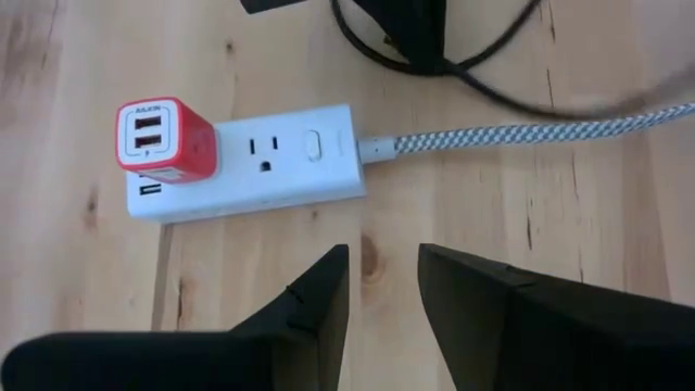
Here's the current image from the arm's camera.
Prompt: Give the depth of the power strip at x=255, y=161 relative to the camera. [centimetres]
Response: 18.7 centimeters

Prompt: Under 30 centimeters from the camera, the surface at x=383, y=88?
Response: yes

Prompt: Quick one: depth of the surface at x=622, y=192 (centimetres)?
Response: 20.8 centimeters

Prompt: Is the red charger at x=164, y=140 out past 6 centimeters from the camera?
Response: yes

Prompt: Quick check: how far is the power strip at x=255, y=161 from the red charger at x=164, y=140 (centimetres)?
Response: 4.7 centimeters

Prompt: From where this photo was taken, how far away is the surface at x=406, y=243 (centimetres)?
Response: 21.4 centimeters

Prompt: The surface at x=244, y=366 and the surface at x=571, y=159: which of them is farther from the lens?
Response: the surface at x=571, y=159

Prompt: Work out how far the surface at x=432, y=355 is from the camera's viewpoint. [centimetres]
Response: 20.2 centimeters

